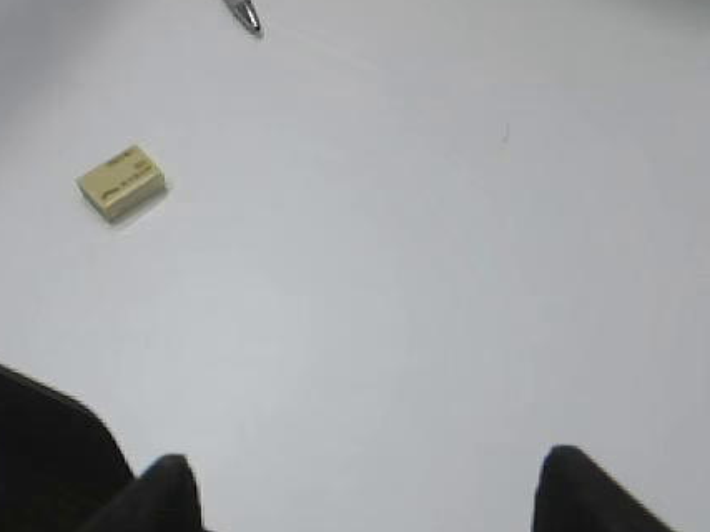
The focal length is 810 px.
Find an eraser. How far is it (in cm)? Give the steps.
Position in the image: (128, 180)
Opposite edges: (91, 203), (153, 163)
Size in the image = √((153 - 91)² + (203 - 163)²) = 74 px
Real size ≈ 3.3 cm
Distance from the camera = focal length · real size / size in the image = 810 · 3.3 / 74 = 36.1 cm
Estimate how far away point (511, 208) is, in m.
0.388
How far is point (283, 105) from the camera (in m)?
0.403
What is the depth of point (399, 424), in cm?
33.9
